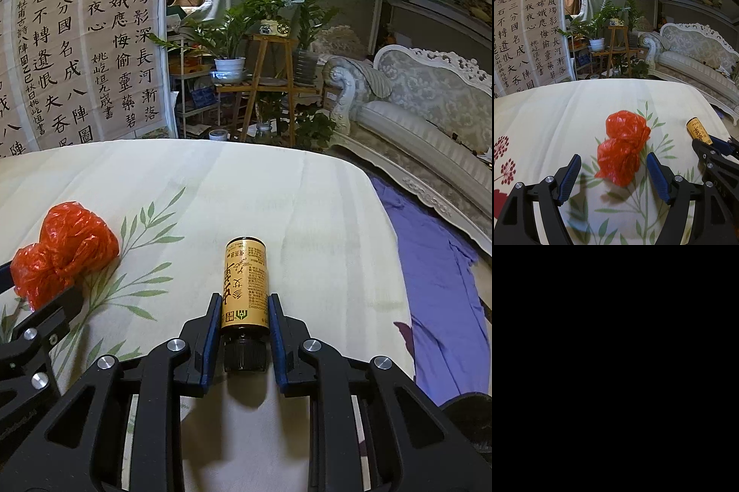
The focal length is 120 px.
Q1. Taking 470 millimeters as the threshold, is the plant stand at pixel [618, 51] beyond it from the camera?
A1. yep

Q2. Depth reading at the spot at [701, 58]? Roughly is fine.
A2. roughly 1275 millimeters

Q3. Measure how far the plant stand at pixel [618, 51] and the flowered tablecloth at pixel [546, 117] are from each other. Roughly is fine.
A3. roughly 1137 millimeters

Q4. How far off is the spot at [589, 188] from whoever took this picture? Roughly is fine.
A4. roughly 106 millimeters

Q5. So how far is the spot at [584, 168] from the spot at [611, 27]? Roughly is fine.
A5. roughly 1203 millimeters

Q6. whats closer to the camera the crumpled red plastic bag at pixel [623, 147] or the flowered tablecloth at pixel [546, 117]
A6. the crumpled red plastic bag

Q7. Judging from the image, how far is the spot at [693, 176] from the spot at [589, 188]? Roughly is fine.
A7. roughly 127 millimeters

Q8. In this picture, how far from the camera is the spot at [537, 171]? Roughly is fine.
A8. roughly 112 millimeters

